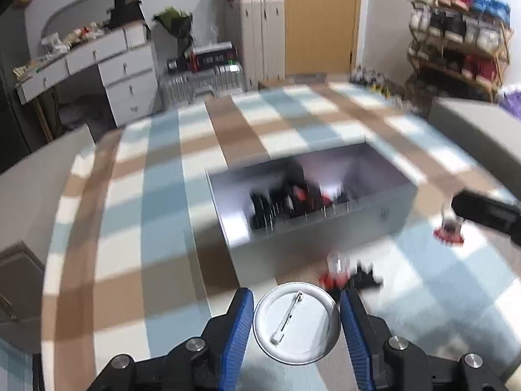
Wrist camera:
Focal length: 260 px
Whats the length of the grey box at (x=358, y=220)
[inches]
Based on the photo, the length of the grey box at (x=358, y=220) is estimated at 7.7 in.

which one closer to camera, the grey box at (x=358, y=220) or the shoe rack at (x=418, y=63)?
Between the grey box at (x=358, y=220) and the shoe rack at (x=418, y=63), the lens is nearest to the grey box.

